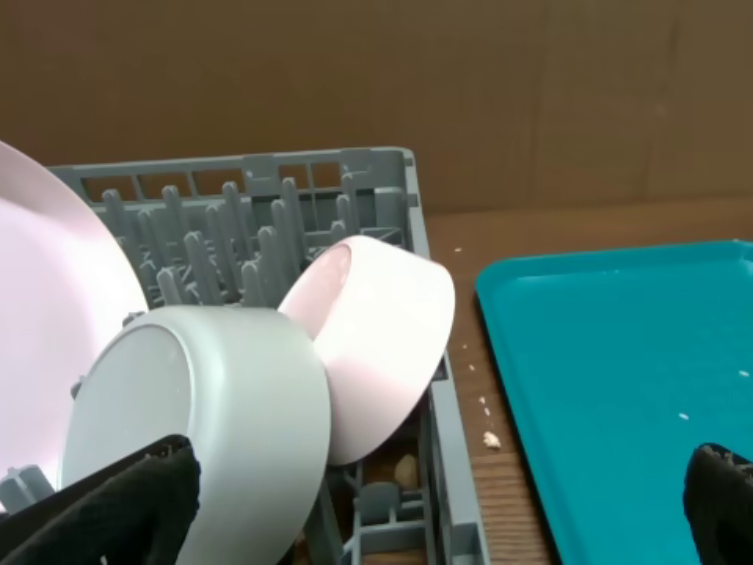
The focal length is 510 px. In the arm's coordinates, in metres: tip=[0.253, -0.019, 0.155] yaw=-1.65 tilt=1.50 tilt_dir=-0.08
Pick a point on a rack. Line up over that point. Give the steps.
Rack: pixel (455, 470)
Where the gripper would land: below the image
Offset right in the image ≈ 0.004 m
Offset up in the image ≈ 0.050 m
Image right, in the arm's axes = (cos(yaw), sin(yaw)) = (cos(-1.65), sin(-1.65)) = (-0.079, -0.997)
Image up, in the arm's axes = (-sin(yaw), cos(yaw)) = (0.997, -0.079)
Move = offset right × image right + offset up × image up = 0.004 × (-0.079, -0.997) + 0.050 × (0.997, -0.079) = (0.050, -0.008) m
Target = tip + move = (0.253, -0.019) + (0.050, -0.008) = (0.303, -0.027) m
Distance to move = √(0.050² + (-0.008)²) = 0.051 m
Lined up before the move (within 0.02 m)? 0.051 ≥ 0.02, so no
